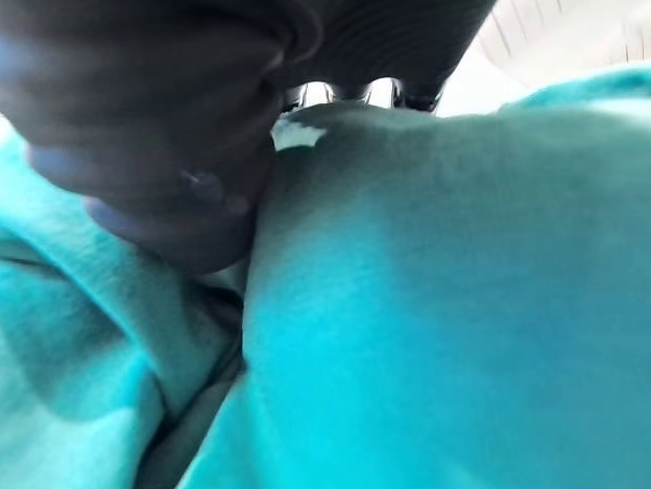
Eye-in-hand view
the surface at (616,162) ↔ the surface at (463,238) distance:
3.2cm
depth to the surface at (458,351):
7.4cm
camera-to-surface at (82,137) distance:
6.2cm
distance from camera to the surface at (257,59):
6.6cm
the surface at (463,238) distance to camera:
7.8cm
